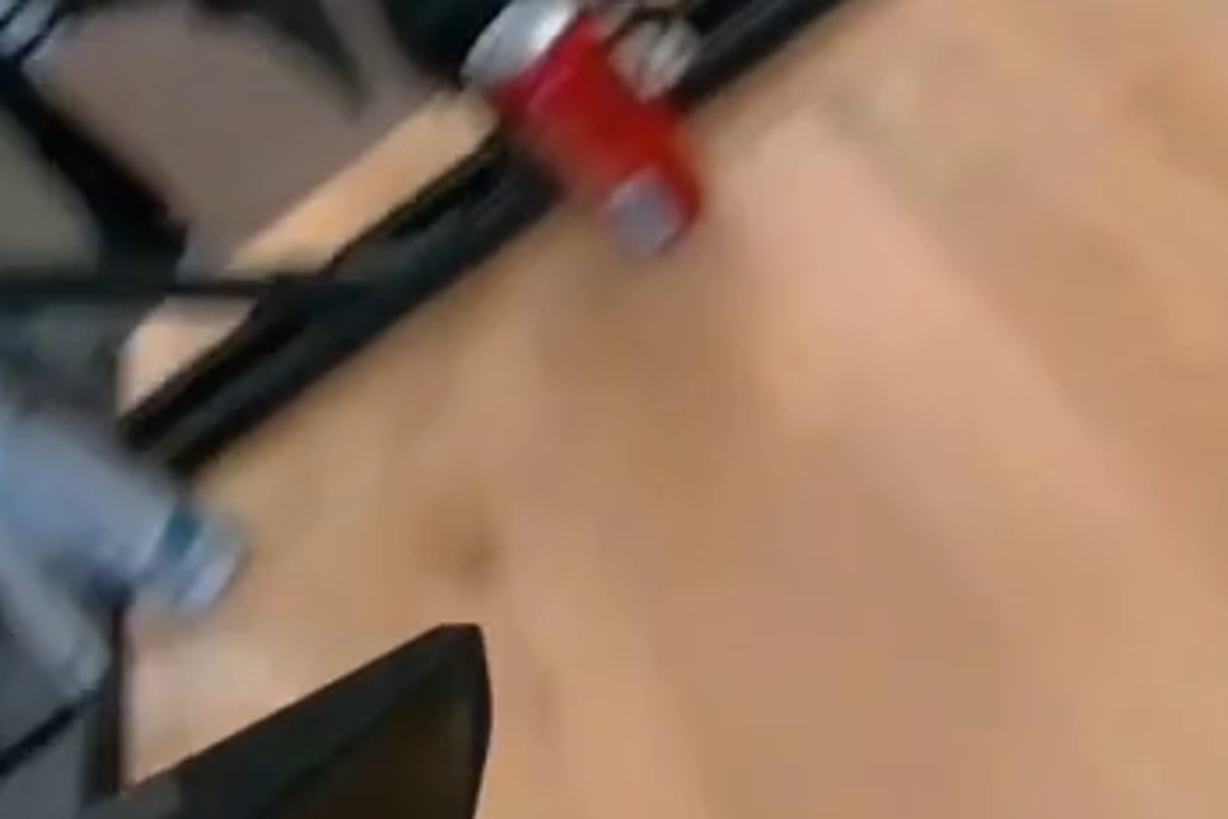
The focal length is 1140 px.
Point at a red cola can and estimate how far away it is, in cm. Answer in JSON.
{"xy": [596, 127], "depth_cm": 51.1}
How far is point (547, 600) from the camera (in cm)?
49.4
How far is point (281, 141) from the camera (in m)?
1.814
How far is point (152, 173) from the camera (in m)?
1.799
